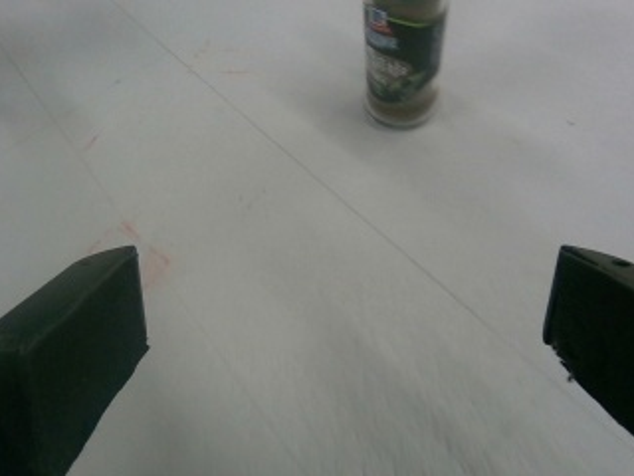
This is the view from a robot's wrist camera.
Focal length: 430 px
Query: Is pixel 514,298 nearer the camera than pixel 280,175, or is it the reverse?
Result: It looks like pixel 514,298 is nearer.
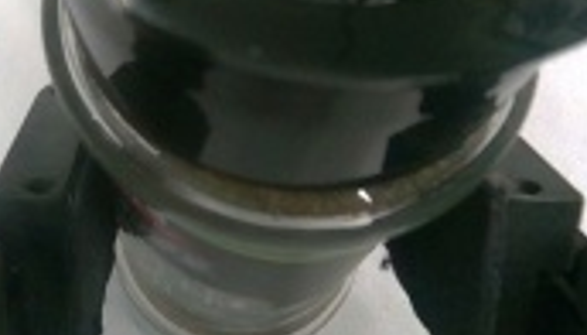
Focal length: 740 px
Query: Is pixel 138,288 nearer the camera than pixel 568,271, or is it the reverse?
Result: It looks like pixel 568,271 is nearer.
